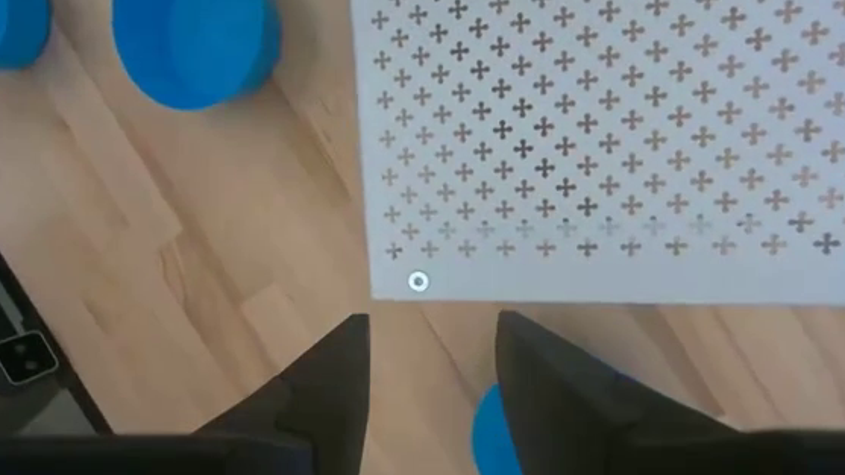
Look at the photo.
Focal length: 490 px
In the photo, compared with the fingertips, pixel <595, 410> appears lower.
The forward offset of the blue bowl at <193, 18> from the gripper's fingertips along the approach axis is 30.7cm.
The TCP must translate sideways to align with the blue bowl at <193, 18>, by 15.9cm to the left.
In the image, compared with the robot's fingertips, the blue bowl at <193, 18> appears higher.
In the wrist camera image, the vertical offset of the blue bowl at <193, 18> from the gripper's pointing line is 8.9cm up.
